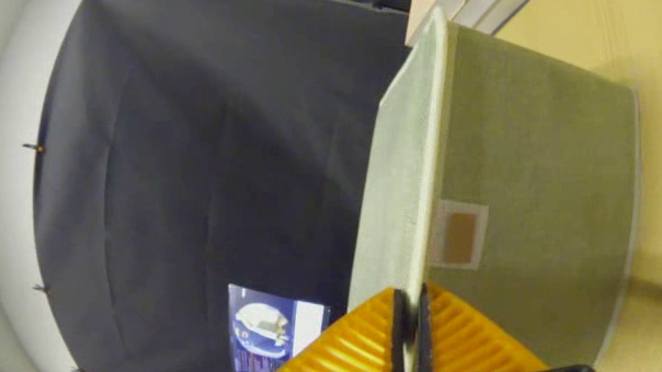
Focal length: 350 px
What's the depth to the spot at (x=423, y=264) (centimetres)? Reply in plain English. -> The depth of the spot at (x=423, y=264) is 14.1 centimetres.
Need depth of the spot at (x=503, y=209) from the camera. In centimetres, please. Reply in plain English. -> From the lens, the spot at (x=503, y=209) is about 16.2 centimetres away.
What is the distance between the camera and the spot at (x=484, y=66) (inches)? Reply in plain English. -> Relative to the camera, the spot at (x=484, y=66) sits at a depth of 6.2 inches.
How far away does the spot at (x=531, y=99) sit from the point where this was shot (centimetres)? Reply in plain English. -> The spot at (x=531, y=99) lies at roughly 16.3 centimetres from the camera.
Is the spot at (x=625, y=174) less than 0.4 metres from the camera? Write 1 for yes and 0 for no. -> 1
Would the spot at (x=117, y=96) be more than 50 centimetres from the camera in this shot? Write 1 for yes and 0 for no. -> 1
